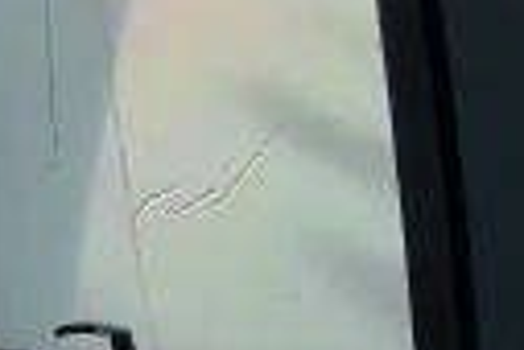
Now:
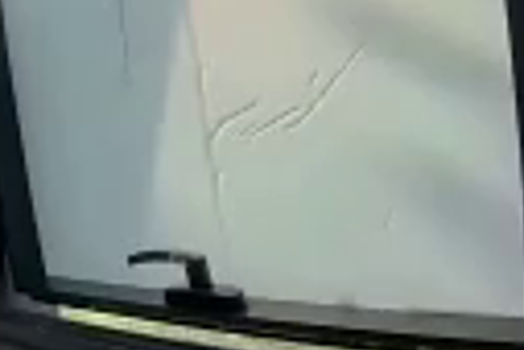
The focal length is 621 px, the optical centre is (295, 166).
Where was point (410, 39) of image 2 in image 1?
[319, 127]
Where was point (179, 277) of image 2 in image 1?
[105, 349]
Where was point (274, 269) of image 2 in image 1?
[195, 341]
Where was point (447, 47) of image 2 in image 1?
[351, 135]
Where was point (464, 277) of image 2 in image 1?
[370, 347]
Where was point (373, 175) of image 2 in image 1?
[284, 252]
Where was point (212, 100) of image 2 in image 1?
[136, 181]
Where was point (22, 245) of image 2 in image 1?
out of view
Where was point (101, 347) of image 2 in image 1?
out of view
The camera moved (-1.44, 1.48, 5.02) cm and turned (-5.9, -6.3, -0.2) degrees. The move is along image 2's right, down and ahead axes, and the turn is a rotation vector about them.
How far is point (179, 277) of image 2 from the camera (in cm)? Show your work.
In image 1: (105, 349)
Lens distortion: too large to triangulate
Depth by eye ≈ 73.3 cm
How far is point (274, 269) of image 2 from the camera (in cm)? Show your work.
In image 1: (195, 341)
Lens distortion: small
Corrected for the turn = (195, 341) rotated by (5.9, 6.3, 0.2) degrees = (265, 272)
Parallax in x = 265 - 274 = -9 px, too small to triangulate
Depth by eye ≈ 66.4 cm
